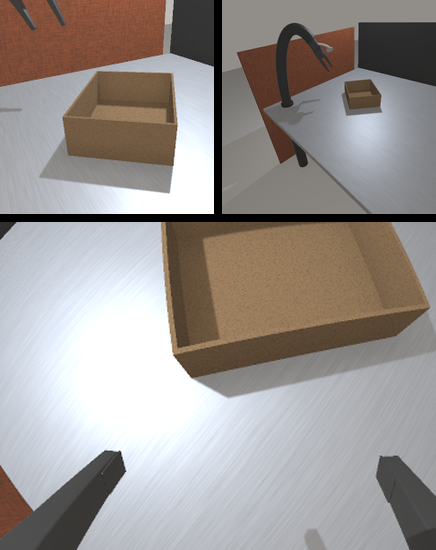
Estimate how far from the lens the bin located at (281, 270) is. 36.1 centimeters
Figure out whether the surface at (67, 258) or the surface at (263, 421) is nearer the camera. The surface at (263, 421)
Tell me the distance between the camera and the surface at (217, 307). 35.8 centimeters
